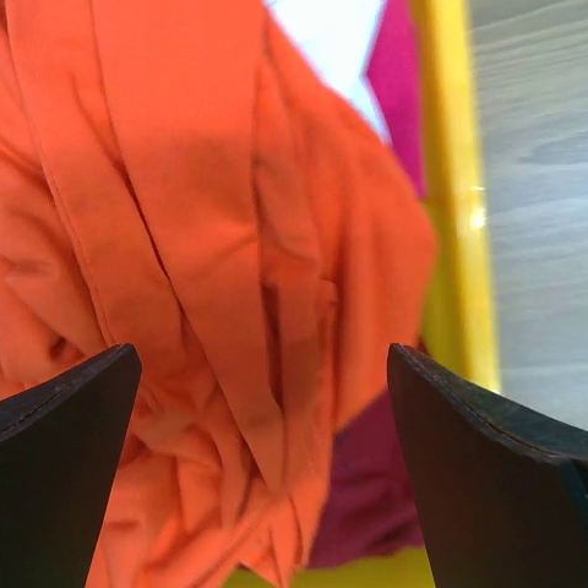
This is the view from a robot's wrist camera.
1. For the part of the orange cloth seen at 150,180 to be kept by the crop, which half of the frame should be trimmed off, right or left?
Right.
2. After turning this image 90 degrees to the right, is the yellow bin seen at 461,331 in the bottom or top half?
Bottom.
